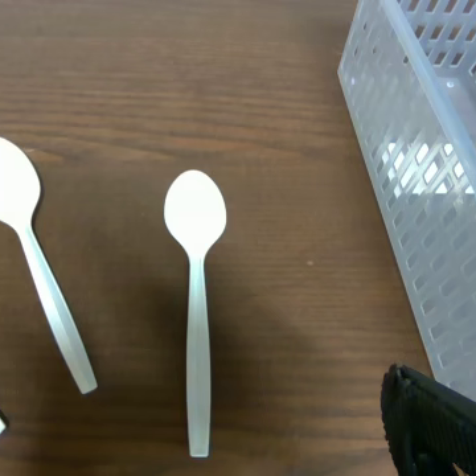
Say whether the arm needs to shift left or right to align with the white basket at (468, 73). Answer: Right
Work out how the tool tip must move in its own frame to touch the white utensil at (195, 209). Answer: 1.2 cm to the right, 2.7 cm down, 17.2 cm forward
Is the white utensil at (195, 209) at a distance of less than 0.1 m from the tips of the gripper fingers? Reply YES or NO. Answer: NO
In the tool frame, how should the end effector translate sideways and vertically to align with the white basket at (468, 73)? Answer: 23.2 cm to the right, 4.2 cm up
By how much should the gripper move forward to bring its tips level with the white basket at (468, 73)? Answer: 29.1 cm
